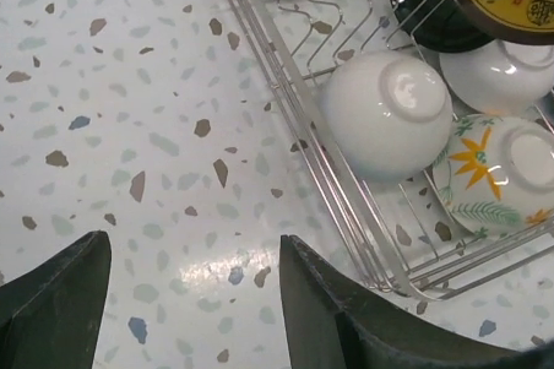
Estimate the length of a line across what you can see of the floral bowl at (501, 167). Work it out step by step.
Real span ≈ 9.9 cm
Edges: (501, 117), (501, 233)
Span in pixels = 233 - 117 = 116 px
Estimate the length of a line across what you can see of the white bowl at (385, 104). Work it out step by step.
Real span ≈ 10.6 cm
Edges: (361, 55), (419, 170)
Span in pixels = √((419 - 361)² + (170 - 55)²) = 129 px
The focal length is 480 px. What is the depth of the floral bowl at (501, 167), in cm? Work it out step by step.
Depth = focal length × real span / span in pixels = 480 × 9.9 / 116 = 41.0 cm
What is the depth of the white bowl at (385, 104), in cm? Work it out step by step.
Depth = focal length × real span / span in pixels = 480 × 10.6 / 129 = 39.4 cm
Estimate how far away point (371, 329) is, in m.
0.077
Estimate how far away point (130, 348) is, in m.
0.369
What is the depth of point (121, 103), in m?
0.438
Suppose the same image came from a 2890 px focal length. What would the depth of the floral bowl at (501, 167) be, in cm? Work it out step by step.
Depth = focal length × real span / span in pixels = 2890 × 9.9 / 116 = 246.6 cm
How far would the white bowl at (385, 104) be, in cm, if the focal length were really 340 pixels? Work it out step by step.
Depth = focal length × real span / span in pixels = 340 × 10.6 / 129 = 27.9 cm
